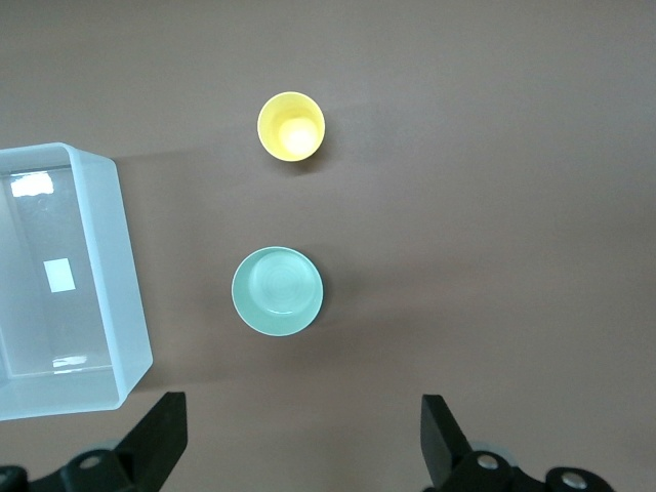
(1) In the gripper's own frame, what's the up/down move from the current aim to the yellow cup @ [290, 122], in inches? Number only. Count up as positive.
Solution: 8
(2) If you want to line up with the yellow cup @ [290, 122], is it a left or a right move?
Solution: left
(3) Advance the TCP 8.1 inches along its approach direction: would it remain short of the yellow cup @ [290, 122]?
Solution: yes
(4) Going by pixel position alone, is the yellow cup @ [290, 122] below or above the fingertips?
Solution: above
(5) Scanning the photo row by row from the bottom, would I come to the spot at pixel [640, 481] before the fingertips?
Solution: yes
